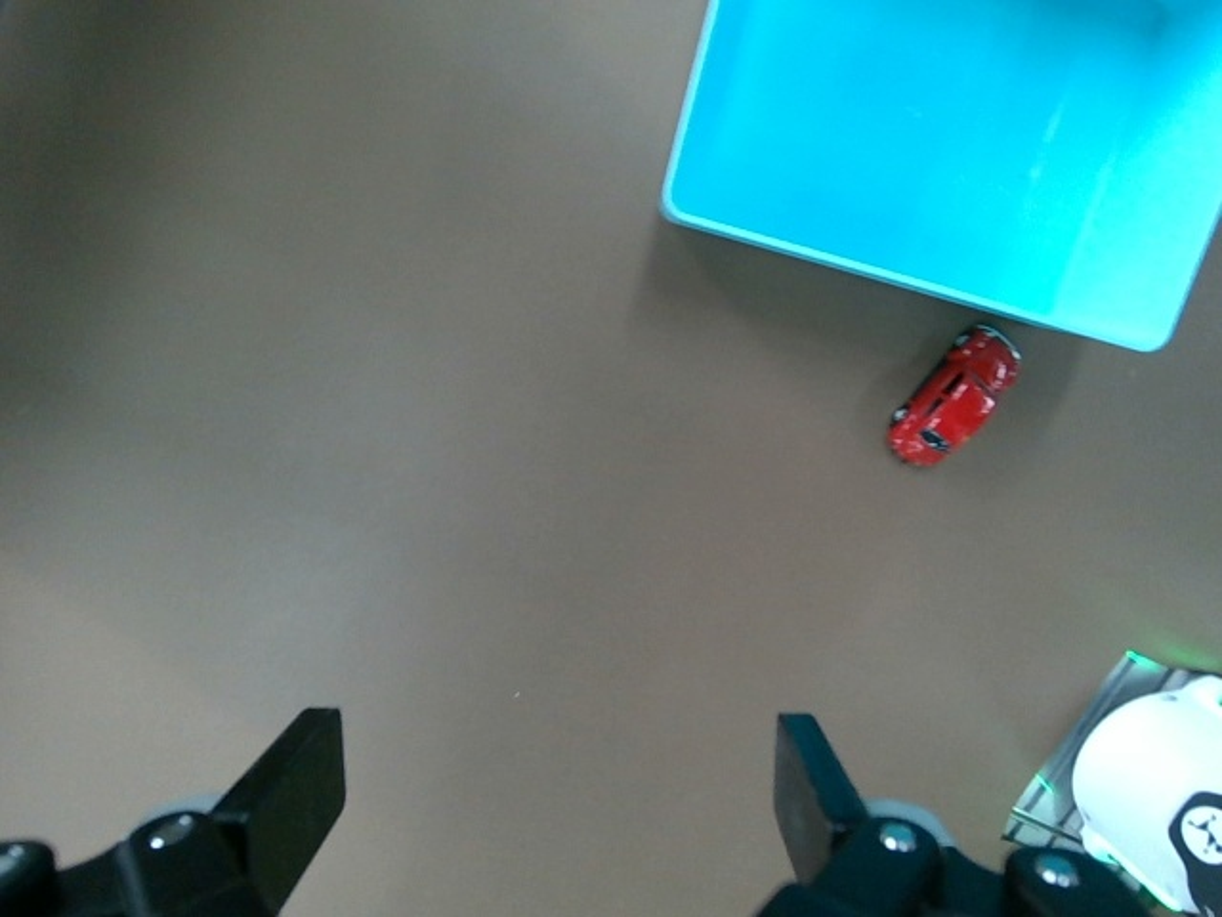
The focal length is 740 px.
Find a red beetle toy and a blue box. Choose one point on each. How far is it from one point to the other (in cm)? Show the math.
Red beetle toy: at (951, 402), depth ≈ 45.1 cm
Blue box: at (1007, 157), depth ≈ 45.2 cm
Offset across the image ≈ 15.5 cm
Depth offset = 45.2 - 45.1 = 0.1 cm
Distance = √(offset across the image² + depth offset²) = √(15.5² + 0.1²) = 15.5 cm
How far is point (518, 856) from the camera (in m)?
0.53
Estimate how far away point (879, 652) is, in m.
0.53
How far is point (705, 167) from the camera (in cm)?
42.5
